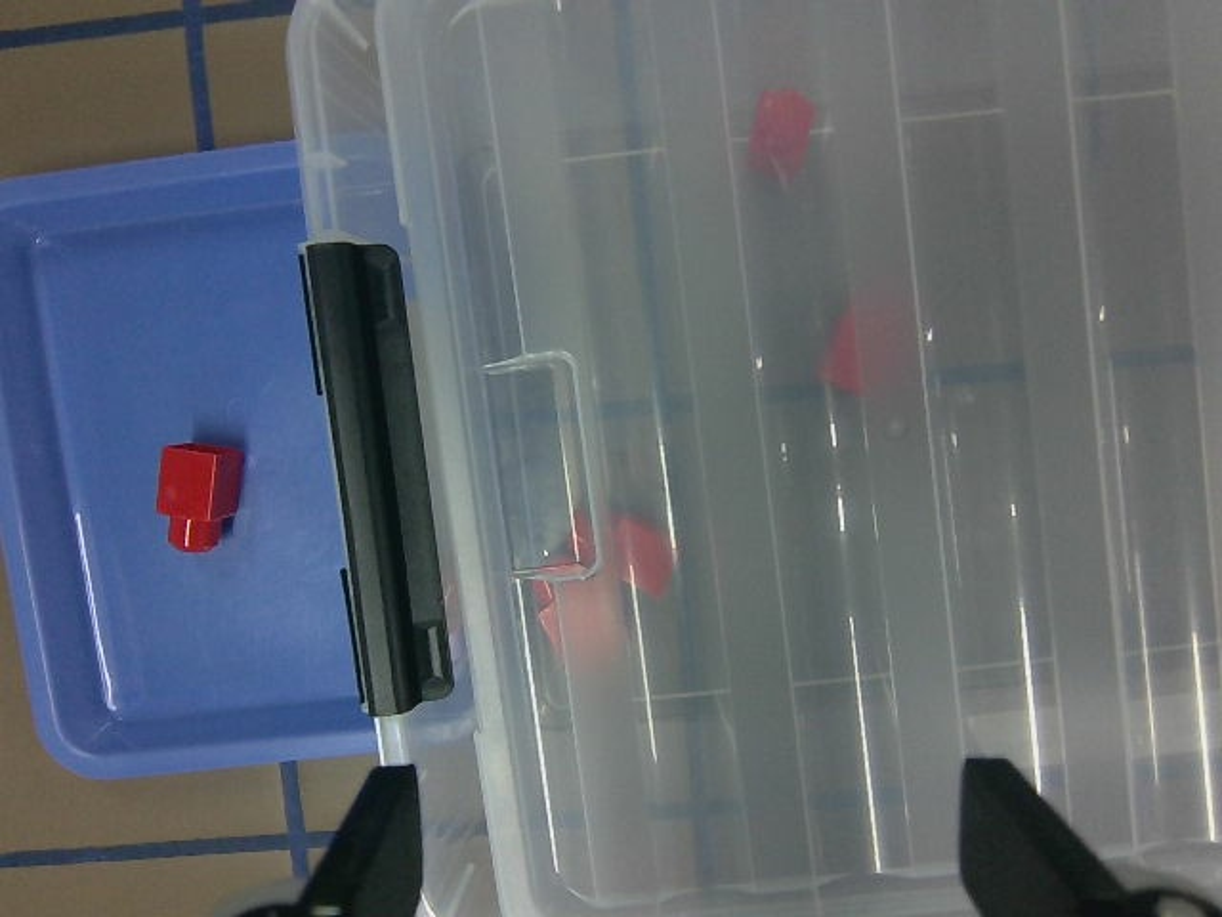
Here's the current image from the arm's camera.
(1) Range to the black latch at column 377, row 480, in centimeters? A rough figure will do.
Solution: It's about 33 cm away.
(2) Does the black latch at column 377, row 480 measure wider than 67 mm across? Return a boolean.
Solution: False
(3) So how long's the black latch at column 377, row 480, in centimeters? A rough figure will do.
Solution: Best guess, 17 cm.
